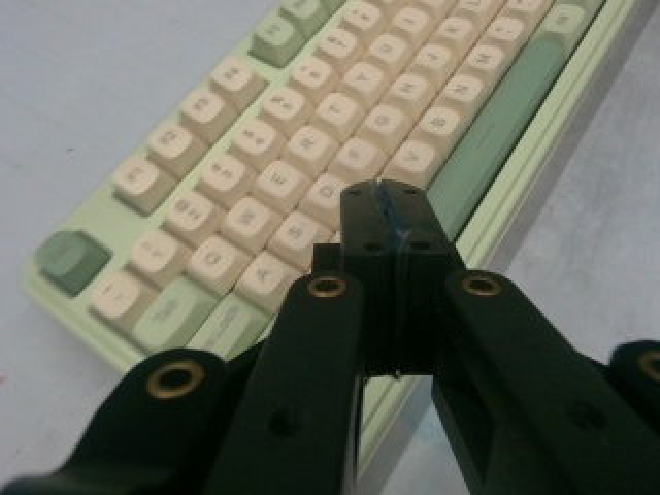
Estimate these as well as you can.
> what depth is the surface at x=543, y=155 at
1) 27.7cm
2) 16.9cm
2) 16.9cm
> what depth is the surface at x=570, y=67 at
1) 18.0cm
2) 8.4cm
1) 18.0cm
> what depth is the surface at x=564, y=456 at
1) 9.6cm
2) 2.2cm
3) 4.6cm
3) 4.6cm
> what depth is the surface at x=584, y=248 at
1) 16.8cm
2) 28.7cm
1) 16.8cm
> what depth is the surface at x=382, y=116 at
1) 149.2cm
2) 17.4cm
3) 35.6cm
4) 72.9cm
2) 17.4cm
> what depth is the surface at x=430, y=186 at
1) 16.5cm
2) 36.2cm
1) 16.5cm
